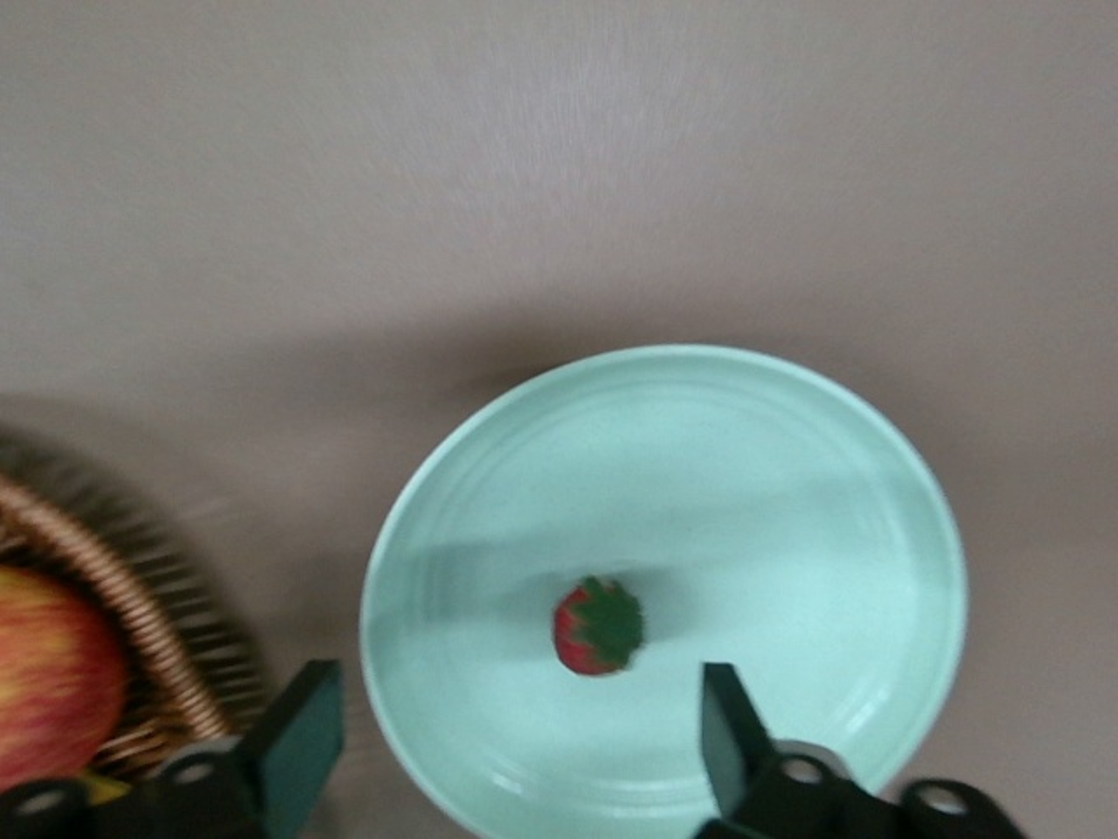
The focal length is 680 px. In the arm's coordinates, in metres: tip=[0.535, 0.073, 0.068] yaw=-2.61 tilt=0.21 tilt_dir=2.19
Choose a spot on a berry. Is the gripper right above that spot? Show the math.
Berry: pixel (598, 626)
Where the gripper would land: (530, 548)
Error right in the image ≈ 0.021 m
Error up in the image ≈ -0.015 m
Image right, in the arm's axes = (cos(yaw), sin(yaw)) = (cos(-2.61), sin(-2.61)) = (-0.862, -0.507)
Image up, in the arm's axes = (-sin(yaw), cos(yaw)) = (0.507, -0.862)
Move = error right × image right + error up × image up = 0.021 × (-0.862, -0.507) + (-0.015) × (0.507, -0.862) = (-0.026, 0.002) m
New position = tip + move = (0.535, 0.073) + (-0.026, 0.002) = (0.509, 0.075) m
Distance to move = √((-0.026)² + 0.002²) = 0.026 m
Lined up (within 0.02 m)? 0.026 ≥ 0.02, so no
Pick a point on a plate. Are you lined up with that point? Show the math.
Plate: pixel (821, 472)
Where the gripper would land: (530, 548)
Error right in the image ≈ 0.098 m
Error up in the image ≈ 0.025 m
Image right, in the arm's axes = (cos(yaw), sin(yaw)) = (cos(-2.61), sin(-2.61)) = (-0.862, -0.507)
Image up, in the arm's axes = (-sin(yaw), cos(yaw)) = (0.507, -0.862)
Move = error right × image right + error up × image up = 0.098 × (-0.862, -0.507) + 0.025 × (0.507, -0.862) = (-0.072, -0.071) m
New position = tip + move = (0.535, 0.073) + (-0.072, -0.071) = (0.463, 0.002) m
Distance to move = √((-0.072)² + (-0.071)²) = 0.101 m
Lined up (within 0.02 m)? 0.101 ≥ 0.02, so no
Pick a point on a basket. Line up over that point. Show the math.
Basket: pixel (123, 577)
Where the gripper would land: (530, 548)
Error right in the image ≈ -0.120 m
Error up in the image ≈ 0.009 m (measured parallel to the ground, though from here the point appears below the landing spot)
Image right, in the arm's axes = (cos(yaw), sin(yaw)) = (cos(-2.61), sin(-2.61)) = (-0.862, -0.507)
Image up, in the arm's axes = (-sin(yaw), cos(yaw)) = (0.507, -0.862)
Move = error right × image right + error up × image up = -0.120 × (-0.862, -0.507) + 0.009 × (0.507, -0.862) = (0.108, 0.053) m
New position = tip + move = (0.535, 0.073) + (0.108, 0.053) = (0.643, 0.126) m
Distance to move = √(0.108² + 0.053²) = 0.120 m
Lined up to begin with (within 0.02 m)? 0.120 ≥ 0.02, so no
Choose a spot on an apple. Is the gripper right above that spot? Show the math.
Apple: pixel (53, 673)
Where the gripper would land: (530, 548)
Error right in the image ≈ -0.131 m
Error up in the image ≈ -0.010 m
Image right, in the arm's axes = (cos(yaw), sin(yaw)) = (cos(-2.61), sin(-2.61)) = (-0.862, -0.507)
Image up, in the arm's axes = (-sin(yaw), cos(yaw)) = (0.507, -0.862)
Move = error right × image right + error up × image up = -0.131 × (-0.862, -0.507) + (-0.010) × (0.507, -0.862) = (0.108, 0.075) m
New position = tip + move = (0.535, 0.073) + (0.108, 0.075) = (0.643, 0.148) m
Distance to move = √(0.108² + 0.075²) = 0.131 m
Lined up (within 0.02 m)? 0.131 ≥ 0.02, so no
